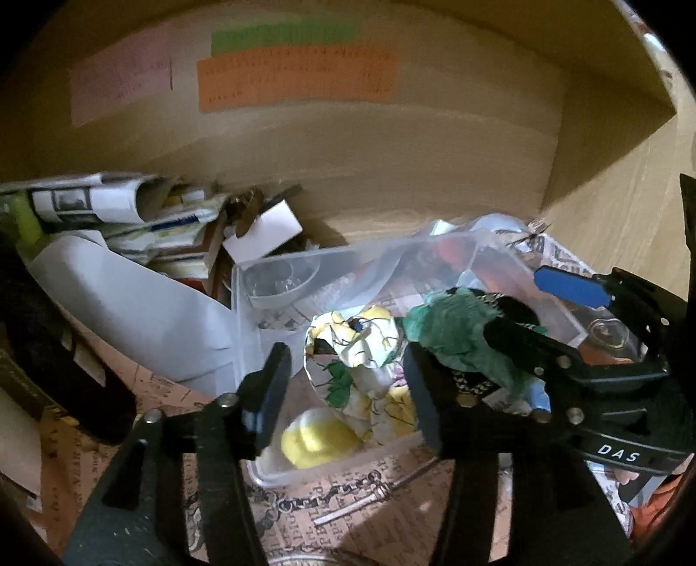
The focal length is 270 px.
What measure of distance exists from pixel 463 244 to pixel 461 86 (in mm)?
197

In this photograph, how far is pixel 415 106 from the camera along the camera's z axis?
0.818 ft

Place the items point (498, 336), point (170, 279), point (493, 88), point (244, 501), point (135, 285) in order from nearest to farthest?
point (244, 501), point (498, 336), point (135, 285), point (170, 279), point (493, 88)

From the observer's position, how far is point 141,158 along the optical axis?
205mm

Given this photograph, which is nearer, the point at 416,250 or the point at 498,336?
the point at 498,336

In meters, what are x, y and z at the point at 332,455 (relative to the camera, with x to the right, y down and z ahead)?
(-0.008, 0.095, 0.124)

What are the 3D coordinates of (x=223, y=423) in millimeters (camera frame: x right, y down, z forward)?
(-37, 42, 66)

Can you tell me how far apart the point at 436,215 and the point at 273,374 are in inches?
12.91

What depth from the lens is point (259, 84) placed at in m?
0.20

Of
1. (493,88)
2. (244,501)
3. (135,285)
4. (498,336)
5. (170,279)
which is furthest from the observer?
(493,88)

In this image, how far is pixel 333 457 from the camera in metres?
0.12

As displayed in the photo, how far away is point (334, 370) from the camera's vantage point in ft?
0.45

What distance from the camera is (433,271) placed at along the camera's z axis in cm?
29.0

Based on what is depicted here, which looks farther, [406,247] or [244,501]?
[406,247]

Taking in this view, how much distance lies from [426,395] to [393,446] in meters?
0.04

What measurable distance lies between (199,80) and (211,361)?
27.0 cm

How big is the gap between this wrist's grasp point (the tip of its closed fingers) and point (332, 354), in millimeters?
12

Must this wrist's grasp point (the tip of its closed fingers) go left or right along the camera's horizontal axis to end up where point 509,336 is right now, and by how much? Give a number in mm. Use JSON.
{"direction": "right", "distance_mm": 82}

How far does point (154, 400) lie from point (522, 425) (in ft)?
0.80

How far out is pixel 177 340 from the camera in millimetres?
178

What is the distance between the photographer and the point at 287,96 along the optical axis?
0.22 m

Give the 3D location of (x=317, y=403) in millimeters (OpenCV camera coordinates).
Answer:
(-23, 95, 193)

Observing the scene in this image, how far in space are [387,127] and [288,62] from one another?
0.430 ft

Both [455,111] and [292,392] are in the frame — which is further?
[455,111]

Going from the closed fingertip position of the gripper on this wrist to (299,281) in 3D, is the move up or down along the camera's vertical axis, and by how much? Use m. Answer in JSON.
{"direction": "up", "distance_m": 0.035}

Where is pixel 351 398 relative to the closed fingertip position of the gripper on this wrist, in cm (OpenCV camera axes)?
(0.3, 2.7, 0.2)

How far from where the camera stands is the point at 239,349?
142 millimetres
